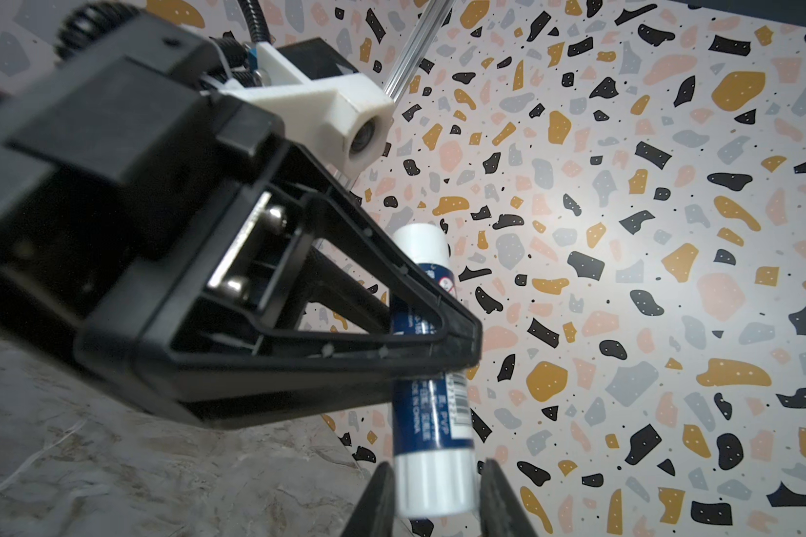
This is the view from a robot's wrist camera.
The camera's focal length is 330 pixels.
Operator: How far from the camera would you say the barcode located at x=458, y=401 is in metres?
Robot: around 0.099m
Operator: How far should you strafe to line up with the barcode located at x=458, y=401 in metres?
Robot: right: 0.008m
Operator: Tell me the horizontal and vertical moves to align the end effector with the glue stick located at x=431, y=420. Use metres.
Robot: left: 0.001m, up: 0.014m
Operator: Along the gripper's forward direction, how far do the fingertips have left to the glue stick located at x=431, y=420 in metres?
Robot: around 0.006m
